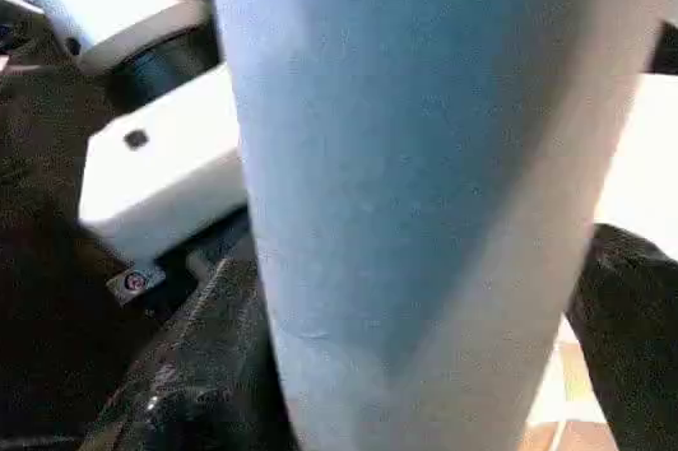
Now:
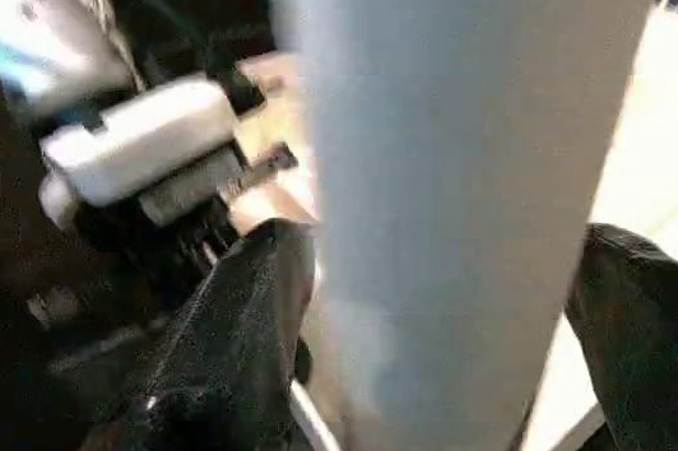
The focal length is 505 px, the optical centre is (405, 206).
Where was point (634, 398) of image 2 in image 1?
on the gripper
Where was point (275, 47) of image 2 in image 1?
hidden
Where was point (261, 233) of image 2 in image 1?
on the gripper
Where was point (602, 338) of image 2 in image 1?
on the gripper
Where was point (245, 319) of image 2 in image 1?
on the gripper
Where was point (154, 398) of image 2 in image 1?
on the gripper
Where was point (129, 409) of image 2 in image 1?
on the gripper
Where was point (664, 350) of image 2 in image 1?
on the gripper
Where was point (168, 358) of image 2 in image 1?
on the gripper
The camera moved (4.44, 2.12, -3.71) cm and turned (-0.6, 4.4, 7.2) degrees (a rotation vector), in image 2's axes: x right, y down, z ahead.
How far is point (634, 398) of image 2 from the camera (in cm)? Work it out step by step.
Match in image 1: it moves with the camera, so can't triangulate
Depth ≈ 7.0 cm
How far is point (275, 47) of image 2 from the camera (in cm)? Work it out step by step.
Match in image 1: hidden, so can't triangulate
Depth ≈ 53.4 cm
